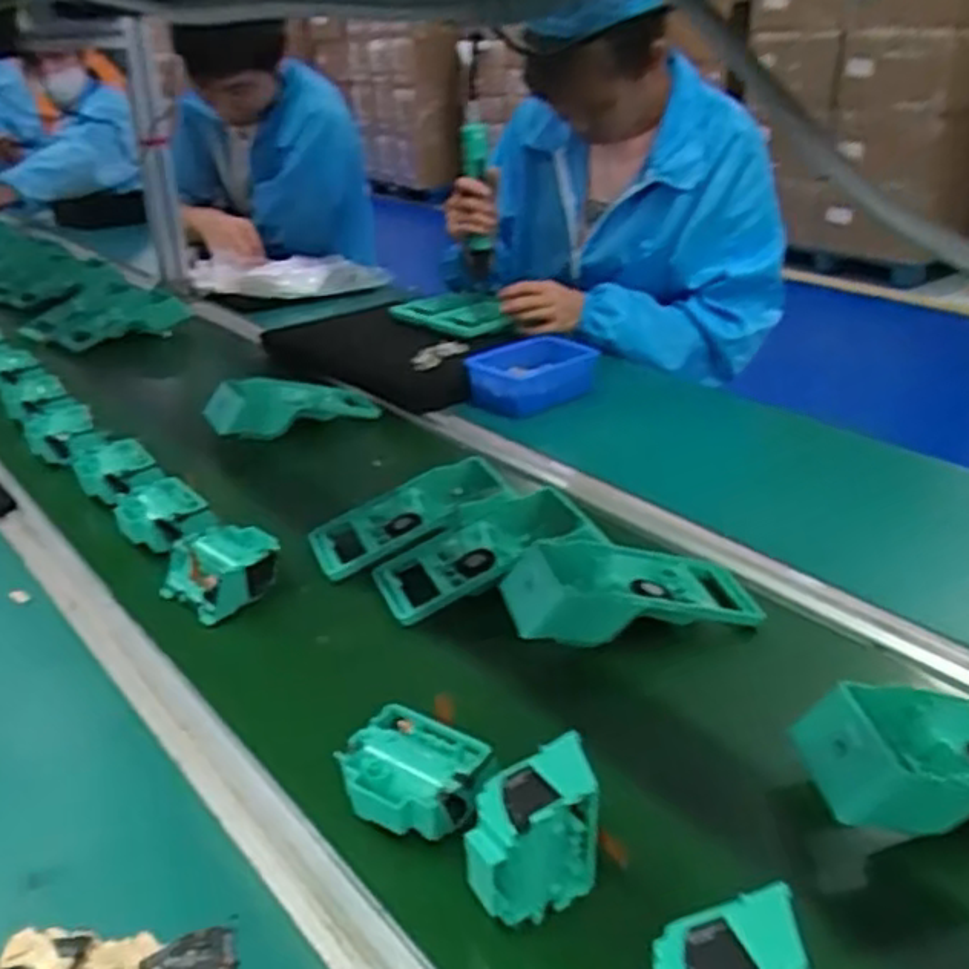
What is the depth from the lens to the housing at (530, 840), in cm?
47.8
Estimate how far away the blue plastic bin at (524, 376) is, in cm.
116.4
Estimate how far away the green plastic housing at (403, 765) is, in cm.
53.6
